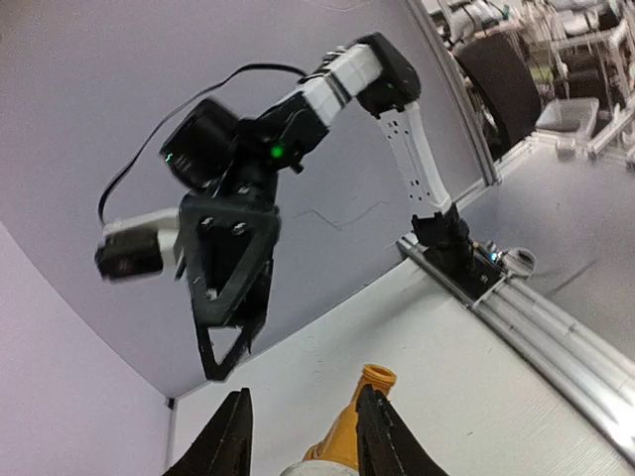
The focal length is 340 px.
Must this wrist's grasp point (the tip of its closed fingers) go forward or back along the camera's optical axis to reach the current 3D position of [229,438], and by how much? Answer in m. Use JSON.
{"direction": "back", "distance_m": 0.028}

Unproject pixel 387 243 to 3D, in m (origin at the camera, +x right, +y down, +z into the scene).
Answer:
(0.186, 0.027, 0.793)

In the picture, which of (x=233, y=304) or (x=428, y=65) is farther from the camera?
(x=428, y=65)

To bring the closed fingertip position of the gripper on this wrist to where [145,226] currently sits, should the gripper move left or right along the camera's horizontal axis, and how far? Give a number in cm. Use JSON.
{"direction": "left", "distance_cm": 13.4}

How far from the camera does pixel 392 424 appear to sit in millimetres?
70

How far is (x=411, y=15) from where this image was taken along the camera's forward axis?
620 mm

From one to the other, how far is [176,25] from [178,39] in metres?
0.031

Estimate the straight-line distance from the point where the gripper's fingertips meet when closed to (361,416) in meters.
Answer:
0.019

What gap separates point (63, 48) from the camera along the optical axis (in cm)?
49.5

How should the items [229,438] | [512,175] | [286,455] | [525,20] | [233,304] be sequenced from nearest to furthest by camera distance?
[229,438], [233,304], [286,455], [512,175], [525,20]

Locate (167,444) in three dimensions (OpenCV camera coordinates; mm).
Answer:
(-355, 531, 678)

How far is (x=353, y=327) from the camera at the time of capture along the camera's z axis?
68.7 cm

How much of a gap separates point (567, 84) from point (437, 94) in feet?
3.707

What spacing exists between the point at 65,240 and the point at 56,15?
1.646 ft

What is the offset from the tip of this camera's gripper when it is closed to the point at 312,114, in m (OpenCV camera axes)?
(0.002, -0.173, 0.242)

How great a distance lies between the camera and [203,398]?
737 mm

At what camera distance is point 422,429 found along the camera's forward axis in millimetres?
416

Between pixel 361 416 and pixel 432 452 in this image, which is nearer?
pixel 361 416

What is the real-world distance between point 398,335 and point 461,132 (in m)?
0.505

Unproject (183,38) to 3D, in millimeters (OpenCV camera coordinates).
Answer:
(-246, -378, 553)

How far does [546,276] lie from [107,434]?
2.992ft

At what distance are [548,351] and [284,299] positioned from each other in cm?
56.7

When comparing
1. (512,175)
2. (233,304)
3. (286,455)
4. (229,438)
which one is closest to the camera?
(229,438)

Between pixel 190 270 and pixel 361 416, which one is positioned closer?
pixel 361 416

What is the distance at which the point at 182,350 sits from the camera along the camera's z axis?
778 mm

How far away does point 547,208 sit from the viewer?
0.597 meters

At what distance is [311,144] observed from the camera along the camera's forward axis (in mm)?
331
